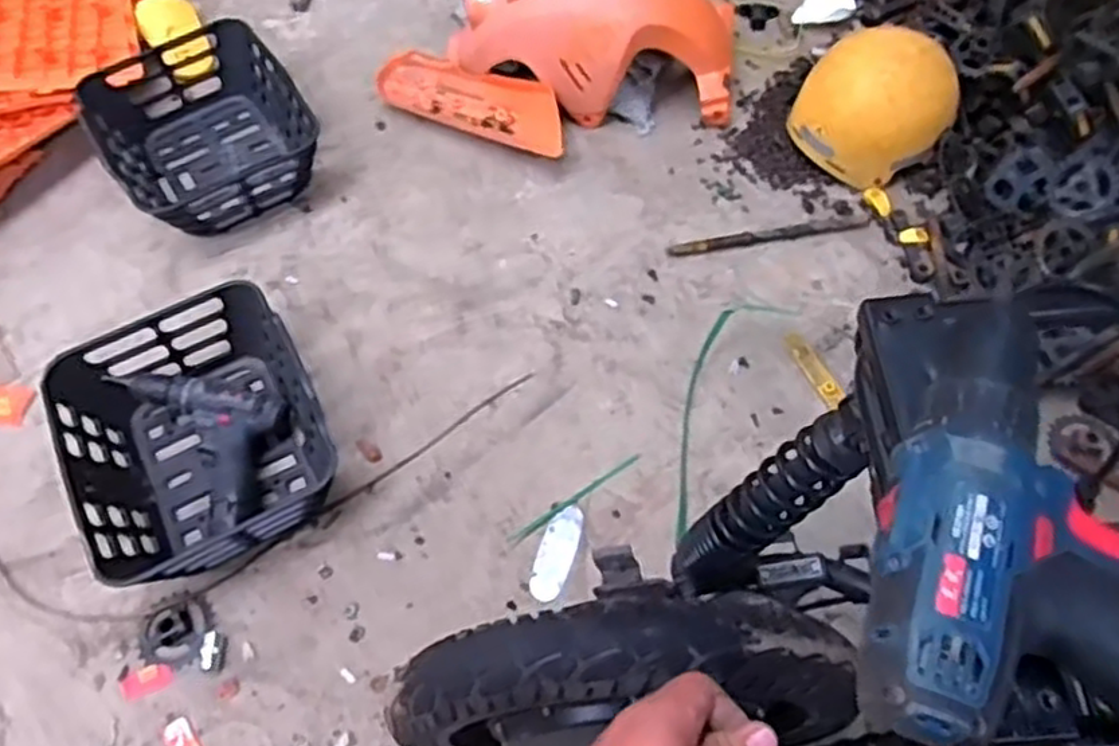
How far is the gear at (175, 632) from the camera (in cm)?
100.4
